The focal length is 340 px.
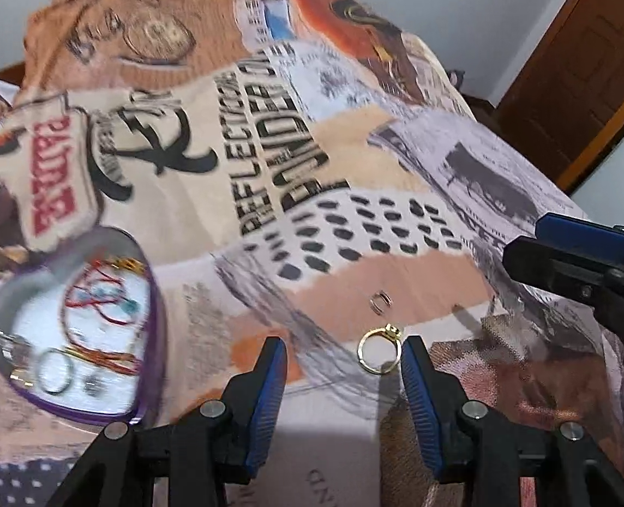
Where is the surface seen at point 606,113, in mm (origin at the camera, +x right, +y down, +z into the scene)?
(1496, -757, 1111)

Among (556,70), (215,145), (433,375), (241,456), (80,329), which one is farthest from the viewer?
(556,70)

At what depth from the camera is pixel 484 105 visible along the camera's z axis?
6.312 ft

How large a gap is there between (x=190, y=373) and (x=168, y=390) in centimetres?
1.8

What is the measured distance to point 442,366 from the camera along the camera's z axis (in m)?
0.138

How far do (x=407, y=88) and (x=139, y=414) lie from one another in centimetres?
56.5

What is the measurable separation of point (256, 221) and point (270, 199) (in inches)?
0.81

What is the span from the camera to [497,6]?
1.251m

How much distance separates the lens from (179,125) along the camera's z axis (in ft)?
0.756

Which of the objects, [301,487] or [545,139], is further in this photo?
[545,139]

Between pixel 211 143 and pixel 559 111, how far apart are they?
201.6 centimetres

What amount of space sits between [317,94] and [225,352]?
0.863 feet

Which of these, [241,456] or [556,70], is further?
[556,70]

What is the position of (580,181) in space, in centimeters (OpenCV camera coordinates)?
(99.0, -28.1, 93.6)

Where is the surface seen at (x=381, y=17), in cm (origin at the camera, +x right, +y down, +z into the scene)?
(13.9, -53.2, 60.4)

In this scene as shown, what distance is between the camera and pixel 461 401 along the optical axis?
0.256 feet

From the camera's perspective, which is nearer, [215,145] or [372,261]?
[372,261]

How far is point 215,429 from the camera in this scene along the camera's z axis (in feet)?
0.234

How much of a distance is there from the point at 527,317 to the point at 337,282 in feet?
0.391

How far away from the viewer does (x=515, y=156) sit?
34.9cm

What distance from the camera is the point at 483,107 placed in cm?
192.7

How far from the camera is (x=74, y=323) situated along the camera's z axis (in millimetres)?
130

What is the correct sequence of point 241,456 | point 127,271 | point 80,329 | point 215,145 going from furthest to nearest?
1. point 215,145
2. point 127,271
3. point 80,329
4. point 241,456
